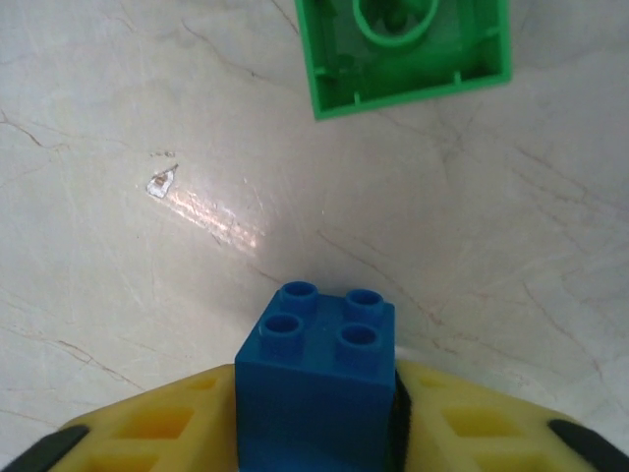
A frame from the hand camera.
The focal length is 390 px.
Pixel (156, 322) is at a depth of 11.8 cm.
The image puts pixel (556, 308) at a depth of 9.2 cm.
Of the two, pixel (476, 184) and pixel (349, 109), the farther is pixel (476, 184).
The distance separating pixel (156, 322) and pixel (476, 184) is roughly 9.8 cm.
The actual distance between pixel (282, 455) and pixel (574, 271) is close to 7.7 cm.
